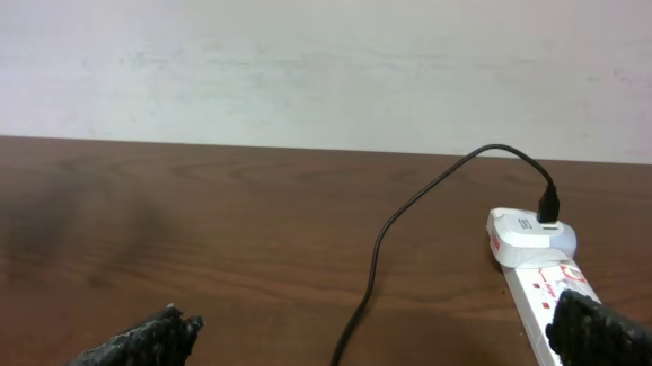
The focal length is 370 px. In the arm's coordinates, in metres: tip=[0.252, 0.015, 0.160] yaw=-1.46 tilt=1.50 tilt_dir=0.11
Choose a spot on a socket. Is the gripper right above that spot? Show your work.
Socket: pixel (536, 276)
Going straight down, the gripper lands: below the image
Error right in the image ~ 0.157 m
Error up in the image ~ 0.184 m
Image right, in the arm's axes = (cos(yaw), sin(yaw)) = (cos(-1.46), sin(-1.46)) = (0.111, -0.994)
Image up, in the arm's axes = (-sin(yaw), cos(yaw)) = (0.994, 0.111)
Move = error right * image right + error up * image up = 0.157 * (0.111, -0.994) + 0.184 * (0.994, 0.111) = (0.200, -0.136) m
Target = tip + move = (0.252, 0.015) + (0.200, -0.136) = (0.452, -0.121) m
Distance to move = sqrt(0.200**2 + (-0.136)**2) = 0.242 m
Lined up (within 0.02 m)? 0.242 >= 0.02, so no
